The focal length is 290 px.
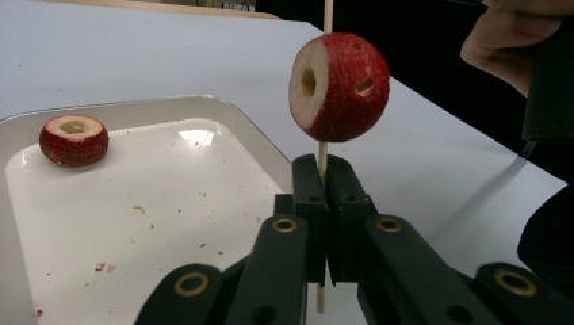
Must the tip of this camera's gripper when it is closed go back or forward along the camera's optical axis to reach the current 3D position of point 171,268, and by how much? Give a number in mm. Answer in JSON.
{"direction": "forward", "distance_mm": 27}

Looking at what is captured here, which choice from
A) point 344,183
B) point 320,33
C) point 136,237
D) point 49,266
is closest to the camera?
point 344,183

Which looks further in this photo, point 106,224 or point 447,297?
point 106,224

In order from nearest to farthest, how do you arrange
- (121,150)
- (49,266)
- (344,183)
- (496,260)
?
(344,183) → (49,266) → (121,150) → (496,260)

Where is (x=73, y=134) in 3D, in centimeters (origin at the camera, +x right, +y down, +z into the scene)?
(-11.5, -1.5, 15.8)

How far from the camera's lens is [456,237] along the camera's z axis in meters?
0.222

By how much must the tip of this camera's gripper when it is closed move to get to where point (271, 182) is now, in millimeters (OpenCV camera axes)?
(-21, 7, 91)

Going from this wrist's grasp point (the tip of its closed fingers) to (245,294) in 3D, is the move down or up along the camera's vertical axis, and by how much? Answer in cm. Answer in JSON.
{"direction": "down", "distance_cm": 1.6}

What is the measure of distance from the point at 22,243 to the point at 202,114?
0.137 metres

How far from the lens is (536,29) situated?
0.106 m

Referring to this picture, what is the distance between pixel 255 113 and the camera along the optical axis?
270 mm

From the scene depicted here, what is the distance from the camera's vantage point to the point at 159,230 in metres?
0.152

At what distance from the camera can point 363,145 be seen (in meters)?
0.284

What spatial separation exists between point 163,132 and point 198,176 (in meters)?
0.050

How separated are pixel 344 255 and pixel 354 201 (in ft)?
0.045

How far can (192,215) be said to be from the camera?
0.164 m

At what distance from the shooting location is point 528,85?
0.127m

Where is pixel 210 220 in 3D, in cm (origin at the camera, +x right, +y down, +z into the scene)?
(-4.2, 3.3, 16.6)

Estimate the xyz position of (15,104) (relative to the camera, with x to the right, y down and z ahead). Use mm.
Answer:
(-177, -37, 191)

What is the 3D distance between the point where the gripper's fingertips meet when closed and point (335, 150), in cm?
15.5

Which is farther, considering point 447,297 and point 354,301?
point 354,301

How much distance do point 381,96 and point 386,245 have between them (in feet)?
0.117

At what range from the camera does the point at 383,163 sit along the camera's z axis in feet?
0.886

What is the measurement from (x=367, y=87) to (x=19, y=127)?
0.622ft

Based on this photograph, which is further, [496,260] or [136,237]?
[496,260]

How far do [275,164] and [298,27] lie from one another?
42.5 cm

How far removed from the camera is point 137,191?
0.166 metres
